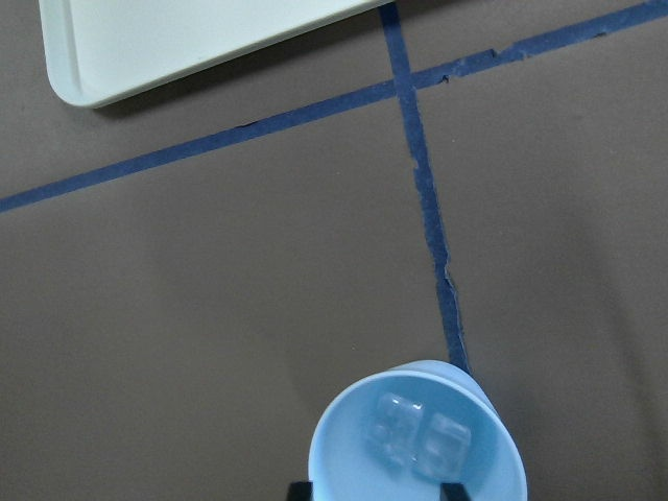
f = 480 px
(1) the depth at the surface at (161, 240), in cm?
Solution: 30.3 centimeters
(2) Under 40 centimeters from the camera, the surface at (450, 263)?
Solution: Yes
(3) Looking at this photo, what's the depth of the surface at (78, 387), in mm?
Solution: 316 millimeters
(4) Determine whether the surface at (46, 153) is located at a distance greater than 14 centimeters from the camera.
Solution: Yes
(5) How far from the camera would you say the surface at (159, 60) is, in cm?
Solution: 30.8 centimeters
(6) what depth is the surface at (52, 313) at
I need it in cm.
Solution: 32.5 centimeters
